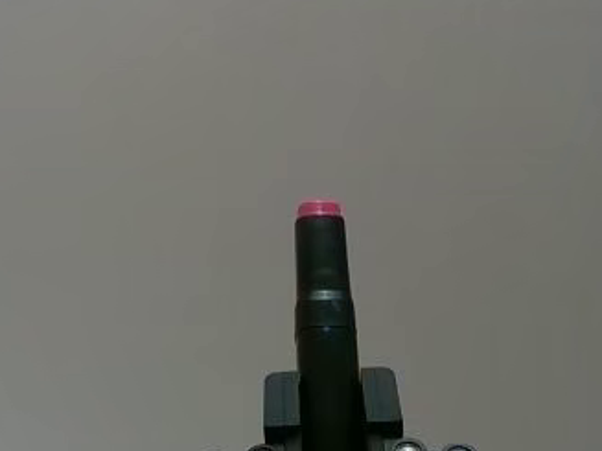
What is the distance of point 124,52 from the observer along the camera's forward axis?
1.193 ft

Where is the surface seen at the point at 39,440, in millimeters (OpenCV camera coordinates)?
(-140, 115, 398)

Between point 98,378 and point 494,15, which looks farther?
point 98,378

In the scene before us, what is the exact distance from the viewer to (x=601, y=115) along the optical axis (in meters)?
0.316

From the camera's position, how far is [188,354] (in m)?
0.373

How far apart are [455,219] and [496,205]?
2.0cm

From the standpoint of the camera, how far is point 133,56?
14.29 inches

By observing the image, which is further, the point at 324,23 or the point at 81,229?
the point at 81,229

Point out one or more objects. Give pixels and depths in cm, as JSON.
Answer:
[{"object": "barrel", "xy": [321, 326], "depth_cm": 15.3}]

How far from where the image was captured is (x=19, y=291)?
1.284 feet

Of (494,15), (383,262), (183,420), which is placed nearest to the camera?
(494,15)

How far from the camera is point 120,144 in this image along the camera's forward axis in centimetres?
36.9

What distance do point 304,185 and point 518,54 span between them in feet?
0.380

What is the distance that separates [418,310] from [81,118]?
0.641 ft

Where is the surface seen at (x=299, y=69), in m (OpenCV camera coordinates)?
(-0.001, -0.075, 0.344)

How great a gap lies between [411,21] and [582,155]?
0.098m

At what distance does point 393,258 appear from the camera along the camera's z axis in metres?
0.344

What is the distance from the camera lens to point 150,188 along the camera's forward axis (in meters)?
0.368
